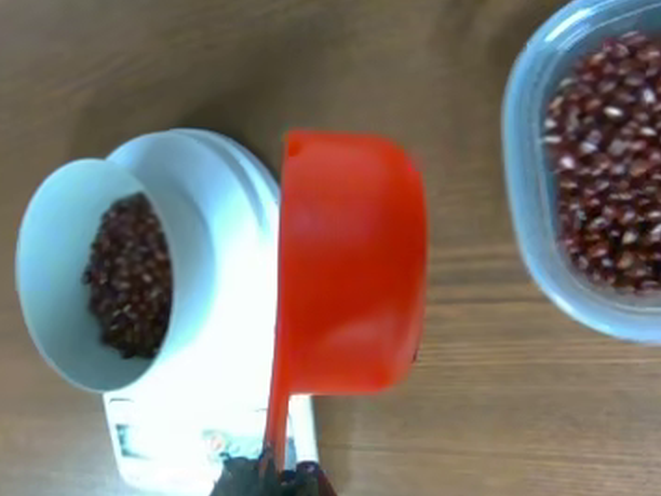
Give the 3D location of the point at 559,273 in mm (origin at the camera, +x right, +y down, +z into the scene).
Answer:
(77, 9, 211)

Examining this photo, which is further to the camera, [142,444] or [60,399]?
[60,399]

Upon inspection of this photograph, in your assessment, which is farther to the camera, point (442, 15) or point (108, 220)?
point (108, 220)

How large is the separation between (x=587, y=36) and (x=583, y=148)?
3.8cm

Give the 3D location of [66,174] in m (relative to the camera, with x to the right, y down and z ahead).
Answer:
(-0.139, -0.039, 0.308)

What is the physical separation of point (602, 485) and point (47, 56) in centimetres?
44.6

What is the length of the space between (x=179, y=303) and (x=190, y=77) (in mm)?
165

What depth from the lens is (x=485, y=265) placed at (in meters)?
0.295

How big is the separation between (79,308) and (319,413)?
0.153m

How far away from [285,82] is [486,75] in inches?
4.39

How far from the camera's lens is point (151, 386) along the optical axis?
1.210ft

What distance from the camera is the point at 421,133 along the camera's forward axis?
12.15 inches

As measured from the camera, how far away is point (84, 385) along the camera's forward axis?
30.9 cm

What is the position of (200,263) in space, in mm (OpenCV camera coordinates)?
(-65, 8, 298)

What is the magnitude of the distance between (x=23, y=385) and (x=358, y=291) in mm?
457

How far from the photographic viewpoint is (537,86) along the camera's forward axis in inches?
8.42

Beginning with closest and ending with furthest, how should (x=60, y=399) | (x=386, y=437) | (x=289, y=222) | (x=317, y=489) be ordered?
(x=317, y=489) → (x=289, y=222) → (x=386, y=437) → (x=60, y=399)

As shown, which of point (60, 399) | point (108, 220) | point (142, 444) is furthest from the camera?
point (60, 399)

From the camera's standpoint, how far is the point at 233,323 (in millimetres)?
320

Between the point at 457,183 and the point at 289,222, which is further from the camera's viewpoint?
the point at 457,183

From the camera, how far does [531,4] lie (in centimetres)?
28.3

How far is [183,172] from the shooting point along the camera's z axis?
1.068 ft

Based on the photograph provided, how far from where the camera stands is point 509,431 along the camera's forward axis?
29.3 centimetres
